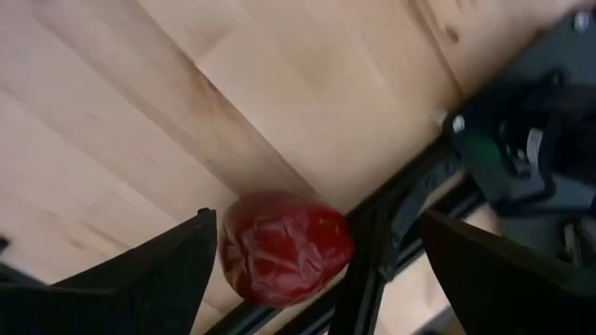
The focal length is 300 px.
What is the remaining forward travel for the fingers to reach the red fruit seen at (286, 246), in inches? 2.3in or so.
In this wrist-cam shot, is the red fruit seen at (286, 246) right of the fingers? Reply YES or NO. NO
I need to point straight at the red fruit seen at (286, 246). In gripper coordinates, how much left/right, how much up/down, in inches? Move the gripper 0.7in left and 2.0in down.
